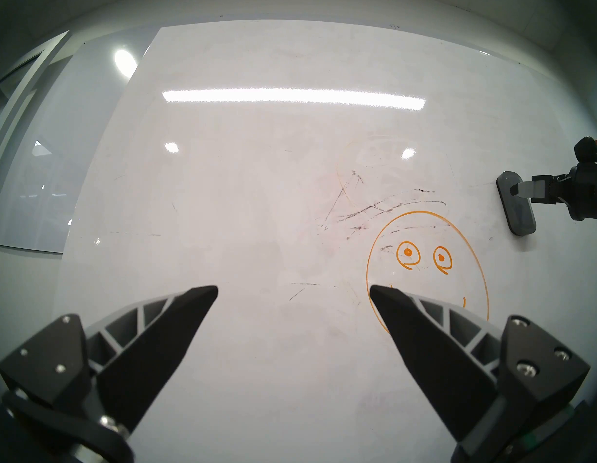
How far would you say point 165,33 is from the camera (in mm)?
516

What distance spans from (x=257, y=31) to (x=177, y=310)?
69.0 cm

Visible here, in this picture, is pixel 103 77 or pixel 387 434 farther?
pixel 103 77

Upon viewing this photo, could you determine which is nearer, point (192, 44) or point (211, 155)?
point (211, 155)

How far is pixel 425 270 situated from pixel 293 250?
20.7 centimetres

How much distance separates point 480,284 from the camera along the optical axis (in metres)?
0.35

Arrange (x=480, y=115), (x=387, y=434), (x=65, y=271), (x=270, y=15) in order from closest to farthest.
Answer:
(x=387, y=434) → (x=65, y=271) → (x=480, y=115) → (x=270, y=15)

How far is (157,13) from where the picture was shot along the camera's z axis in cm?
59.2

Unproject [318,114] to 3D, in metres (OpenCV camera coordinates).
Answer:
(0.039, -0.227, 0.442)

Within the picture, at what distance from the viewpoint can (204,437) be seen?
0.27 meters

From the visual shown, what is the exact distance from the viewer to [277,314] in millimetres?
328

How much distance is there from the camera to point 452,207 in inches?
15.51

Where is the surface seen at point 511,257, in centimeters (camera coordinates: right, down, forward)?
(37.9, 4.8, 36.9)

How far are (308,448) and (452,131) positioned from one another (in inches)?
23.82

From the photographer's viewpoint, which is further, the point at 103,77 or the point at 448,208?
the point at 103,77

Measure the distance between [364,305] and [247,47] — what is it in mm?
603

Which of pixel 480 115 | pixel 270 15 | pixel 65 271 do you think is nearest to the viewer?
pixel 65 271

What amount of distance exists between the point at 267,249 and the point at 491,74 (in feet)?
2.53

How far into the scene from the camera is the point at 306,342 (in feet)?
1.04

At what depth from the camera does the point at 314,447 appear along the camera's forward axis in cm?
27.4

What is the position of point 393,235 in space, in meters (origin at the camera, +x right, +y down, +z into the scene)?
(0.152, 0.007, 0.373)

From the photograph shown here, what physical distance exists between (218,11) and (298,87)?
1.485ft

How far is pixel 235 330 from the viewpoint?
0.32 m
